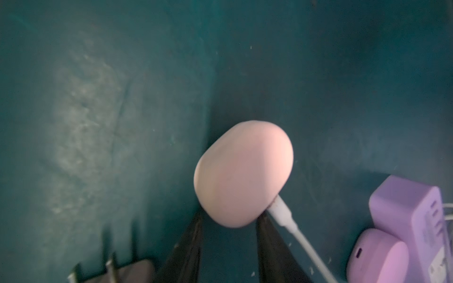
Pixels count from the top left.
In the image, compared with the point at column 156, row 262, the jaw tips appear higher.
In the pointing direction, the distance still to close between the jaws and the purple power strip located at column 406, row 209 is 4 cm.
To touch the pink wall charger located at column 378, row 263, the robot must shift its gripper 13 cm to the right, 7 cm down and 1 cm forward.
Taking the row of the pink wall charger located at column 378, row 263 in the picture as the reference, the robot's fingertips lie above it.
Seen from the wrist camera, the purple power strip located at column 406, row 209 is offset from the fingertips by 16 cm to the right.
